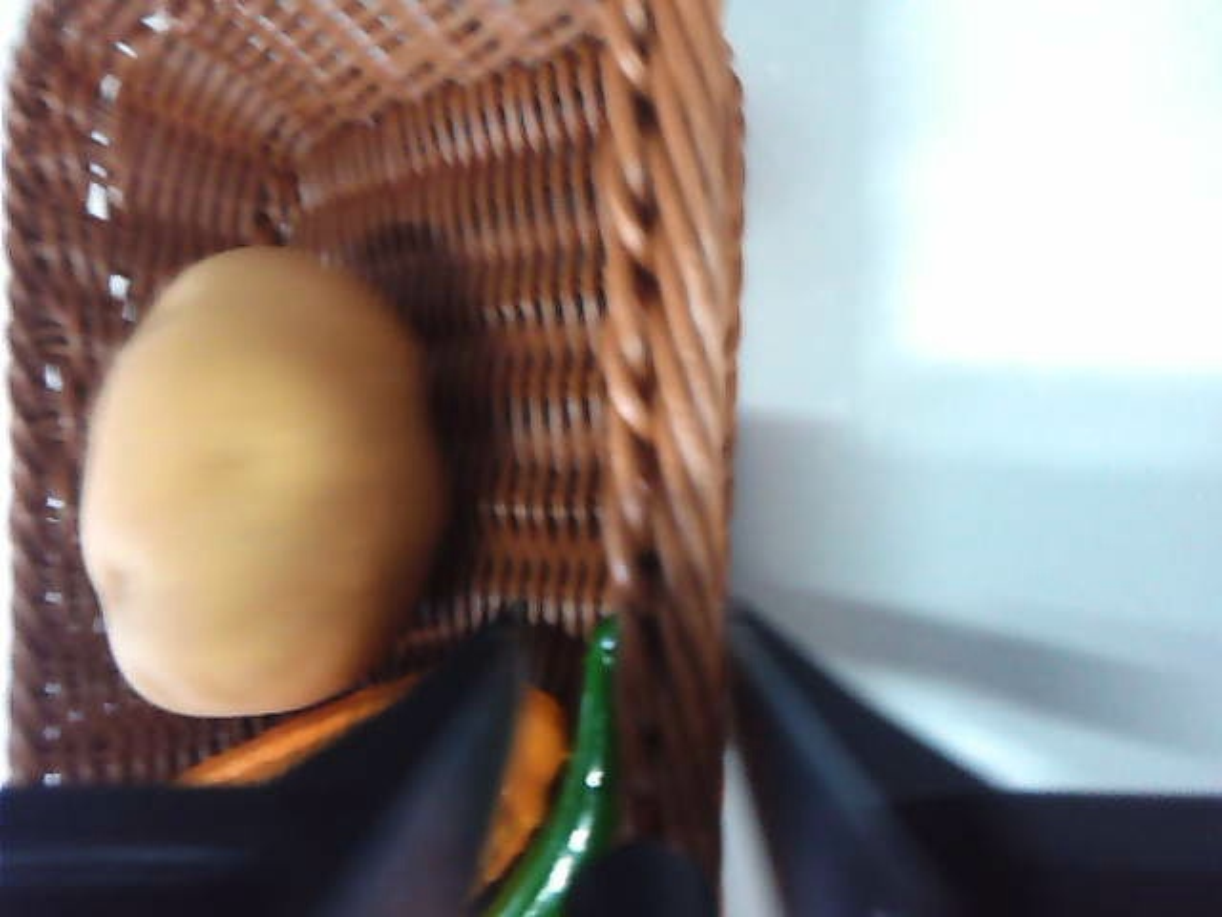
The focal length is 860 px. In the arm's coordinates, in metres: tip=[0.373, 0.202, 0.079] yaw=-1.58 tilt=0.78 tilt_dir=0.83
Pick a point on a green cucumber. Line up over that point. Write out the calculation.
Green cucumber: pixel (575, 805)
Where the gripper would land: (633, 662)
Error right in the image ≈ 0.009 m (measured parallel to the ground, though from here the point appears left of the landing spot)
Error up in the image ≈ -0.013 m
Image right, in the arm's axes = (cos(yaw), sin(yaw)) = (cos(-1.58), sin(-1.58)) = (-0.009, -1.000)
Image up, in the arm's axes = (-sin(yaw), cos(yaw)) = (1.000, -0.009)
Move = error right × image right + error up × image up = 0.009 × (-0.009, -1.000) + (-0.013) × (1.000, -0.009) = (-0.013, -0.009) m
Goal = tip + move = (0.373, 0.202) + (-0.013, -0.009) = (0.360, 0.193) m
Length of the move = √((-0.013)² + (-0.009)²) = 0.016 m
Already lined up (within 0.02 m)? 0.016 < 0.02, so yes
